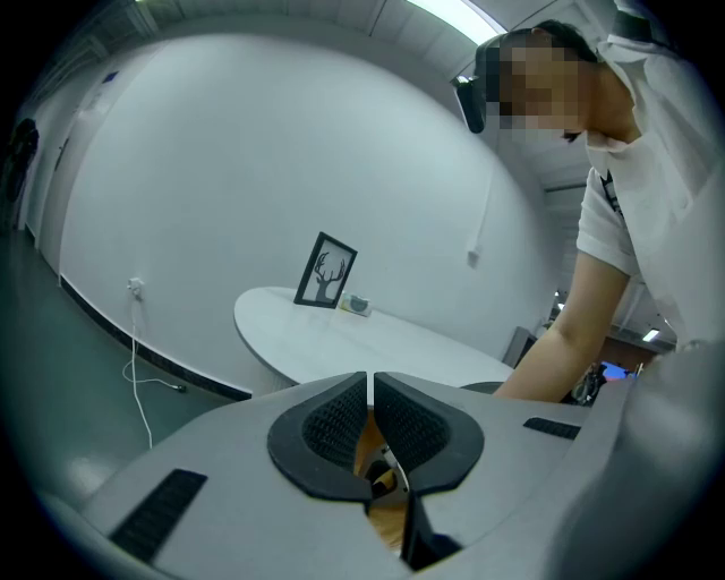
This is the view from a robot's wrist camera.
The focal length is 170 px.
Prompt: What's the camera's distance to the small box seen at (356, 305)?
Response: 0.604 metres

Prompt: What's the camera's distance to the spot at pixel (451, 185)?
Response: 0.880 metres

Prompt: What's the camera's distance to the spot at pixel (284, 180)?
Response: 0.642 metres

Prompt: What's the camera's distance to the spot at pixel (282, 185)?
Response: 0.644 metres

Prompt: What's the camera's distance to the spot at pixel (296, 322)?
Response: 0.332 metres

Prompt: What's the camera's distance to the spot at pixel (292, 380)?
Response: 0.174 metres

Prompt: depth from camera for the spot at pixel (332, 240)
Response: 0.459 metres

